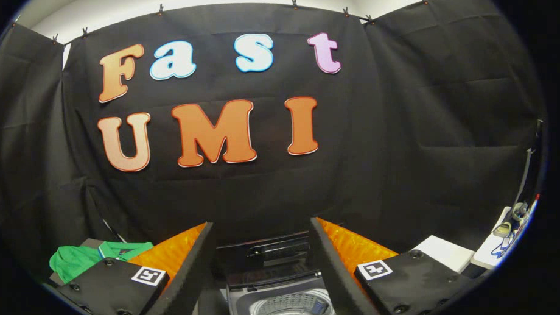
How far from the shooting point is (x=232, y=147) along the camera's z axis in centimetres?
90.7

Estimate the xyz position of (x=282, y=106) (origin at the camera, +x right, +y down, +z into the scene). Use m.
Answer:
(0.016, -0.288, 0.940)

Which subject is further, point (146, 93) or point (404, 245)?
point (404, 245)

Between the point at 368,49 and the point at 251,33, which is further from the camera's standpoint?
the point at 368,49

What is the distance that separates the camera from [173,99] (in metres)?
0.776

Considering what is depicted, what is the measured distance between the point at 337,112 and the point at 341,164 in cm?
33.7

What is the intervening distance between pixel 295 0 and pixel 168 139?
1.272 metres

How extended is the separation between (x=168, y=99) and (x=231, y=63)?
36.4cm

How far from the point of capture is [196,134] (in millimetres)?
843

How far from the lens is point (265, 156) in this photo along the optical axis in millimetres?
960

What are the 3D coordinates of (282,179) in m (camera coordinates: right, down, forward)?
(0.015, 0.130, 1.007)

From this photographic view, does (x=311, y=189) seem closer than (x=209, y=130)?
No

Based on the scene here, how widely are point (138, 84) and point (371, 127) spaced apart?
1326 mm

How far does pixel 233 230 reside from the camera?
972 millimetres

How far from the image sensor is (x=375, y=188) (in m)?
1.156

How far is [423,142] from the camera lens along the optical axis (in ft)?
2.951

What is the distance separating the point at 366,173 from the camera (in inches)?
44.52
